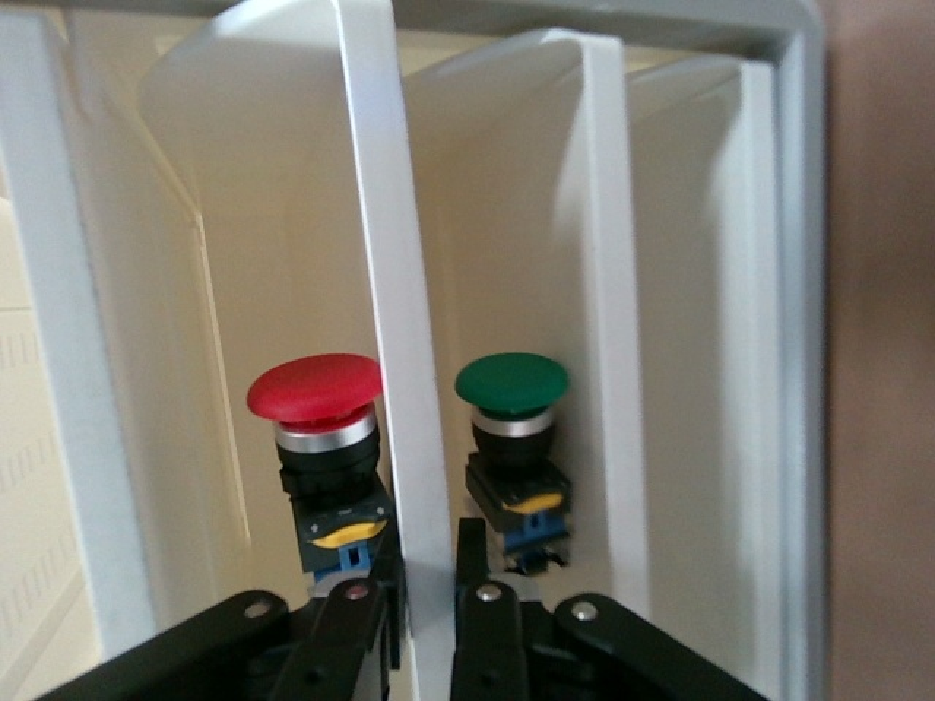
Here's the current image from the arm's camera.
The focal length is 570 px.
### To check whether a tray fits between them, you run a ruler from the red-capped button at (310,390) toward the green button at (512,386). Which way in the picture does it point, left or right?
right

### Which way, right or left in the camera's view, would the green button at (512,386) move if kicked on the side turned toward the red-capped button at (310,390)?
right

